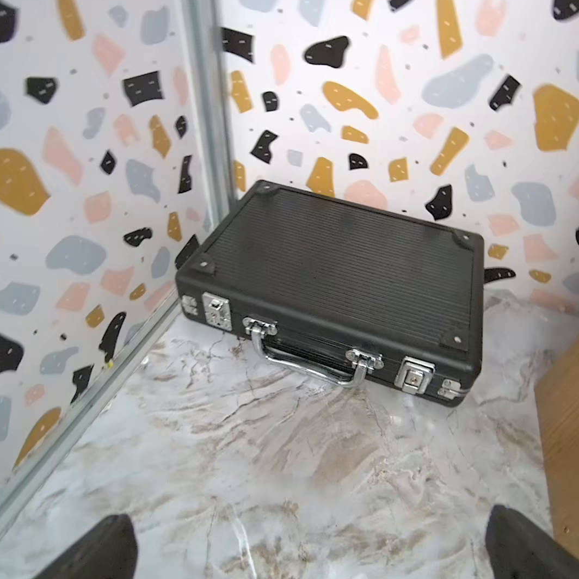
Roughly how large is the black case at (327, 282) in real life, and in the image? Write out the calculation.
Real size ≈ 29.2 cm
Opposite edges: (200, 247), (481, 325)
Apparent size = √((481 − 200)² + (325 − 247)²) = 292 px
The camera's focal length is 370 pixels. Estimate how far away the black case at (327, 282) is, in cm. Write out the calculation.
Distance from the camera = focal length × real size ÷ apparent size = 370 × 29.2 ÷ 292 = 37.0 cm
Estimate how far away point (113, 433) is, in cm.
32.4
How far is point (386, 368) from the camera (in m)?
0.34
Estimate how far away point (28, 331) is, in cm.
32.9
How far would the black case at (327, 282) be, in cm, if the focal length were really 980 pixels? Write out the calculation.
Distance from the camera = focal length × real size ÷ apparent size = 980 × 29.2 ÷ 292 = 98.0 cm
